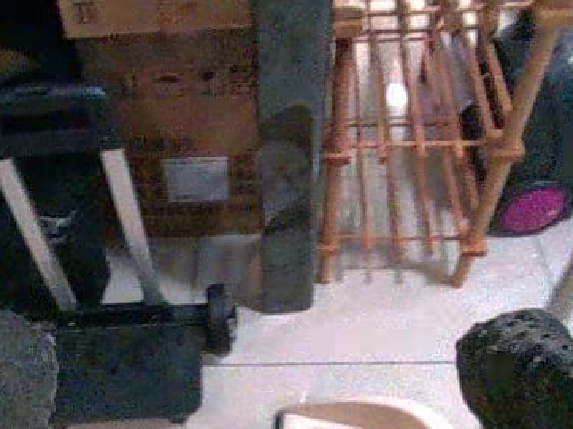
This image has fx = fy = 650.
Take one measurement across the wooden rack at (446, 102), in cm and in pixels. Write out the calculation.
Actual size ≈ 23.8 cm
Edges: (330, 94), (531, 109)
Size in pixels = √((531 - 330)² + (109 - 94)²) = 202 px
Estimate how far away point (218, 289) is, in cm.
92.0
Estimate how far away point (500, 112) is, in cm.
86.1
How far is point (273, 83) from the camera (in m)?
0.695
